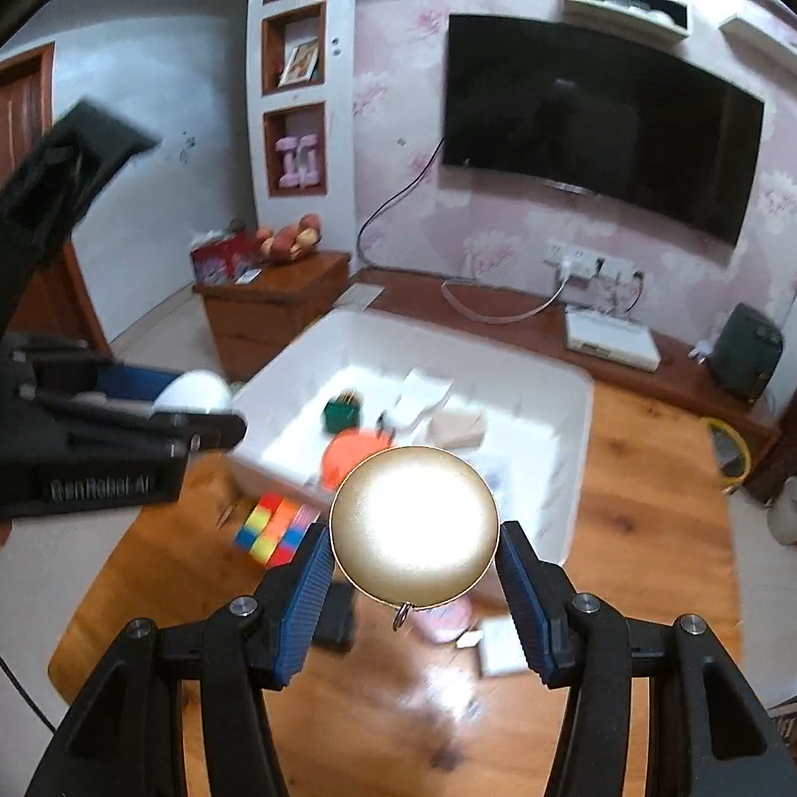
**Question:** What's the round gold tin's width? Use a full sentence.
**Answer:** The real-world width of the round gold tin is close to 2.0 inches.

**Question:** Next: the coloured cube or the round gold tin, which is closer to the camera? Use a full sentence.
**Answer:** The coloured cube and the round gold tin differ in depth, and the closer of them is the round gold tin.

